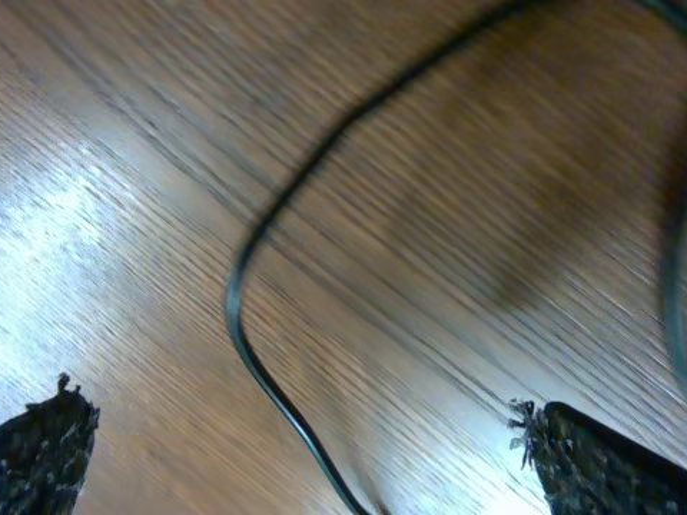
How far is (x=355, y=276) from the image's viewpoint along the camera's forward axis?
0.396 ft

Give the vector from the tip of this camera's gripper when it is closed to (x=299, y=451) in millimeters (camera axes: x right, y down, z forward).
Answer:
(-9, 27, 50)

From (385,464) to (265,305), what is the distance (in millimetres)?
60

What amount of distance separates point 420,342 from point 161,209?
79 mm

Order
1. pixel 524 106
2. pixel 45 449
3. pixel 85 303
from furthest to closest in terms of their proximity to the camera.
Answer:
pixel 85 303, pixel 524 106, pixel 45 449

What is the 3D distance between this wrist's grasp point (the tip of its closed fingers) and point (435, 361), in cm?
4.1

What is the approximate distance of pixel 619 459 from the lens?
0.250 ft

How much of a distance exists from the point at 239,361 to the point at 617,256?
10.3 centimetres

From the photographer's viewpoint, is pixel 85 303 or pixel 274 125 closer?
pixel 274 125

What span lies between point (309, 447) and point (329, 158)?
8.9 centimetres

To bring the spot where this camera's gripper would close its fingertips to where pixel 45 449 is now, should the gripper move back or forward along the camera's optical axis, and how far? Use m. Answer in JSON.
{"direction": "back", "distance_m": 0.019}

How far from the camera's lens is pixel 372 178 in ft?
0.364

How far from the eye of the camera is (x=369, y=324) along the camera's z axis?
0.124 meters

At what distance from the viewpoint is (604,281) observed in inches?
4.20

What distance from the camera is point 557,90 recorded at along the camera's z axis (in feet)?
0.315

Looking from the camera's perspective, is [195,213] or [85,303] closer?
[195,213]

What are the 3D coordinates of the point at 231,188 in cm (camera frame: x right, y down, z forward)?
(-2.9, -1.8, 12.0)

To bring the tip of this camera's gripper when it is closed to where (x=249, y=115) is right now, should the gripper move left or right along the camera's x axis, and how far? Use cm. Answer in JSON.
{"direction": "left", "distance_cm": 1.8}

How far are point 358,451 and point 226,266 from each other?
6.8cm

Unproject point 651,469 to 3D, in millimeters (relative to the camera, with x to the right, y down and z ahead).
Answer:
(46, 31, 70)

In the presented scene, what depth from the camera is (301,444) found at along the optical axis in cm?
14.4

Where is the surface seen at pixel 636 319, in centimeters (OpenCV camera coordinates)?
(6.6, 1.4, 10.8)

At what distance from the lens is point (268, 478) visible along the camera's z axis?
6.03 inches

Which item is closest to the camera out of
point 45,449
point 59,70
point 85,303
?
point 45,449

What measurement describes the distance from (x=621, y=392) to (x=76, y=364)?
16.6 cm

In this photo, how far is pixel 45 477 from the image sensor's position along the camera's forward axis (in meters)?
0.077

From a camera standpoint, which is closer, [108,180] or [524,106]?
[524,106]
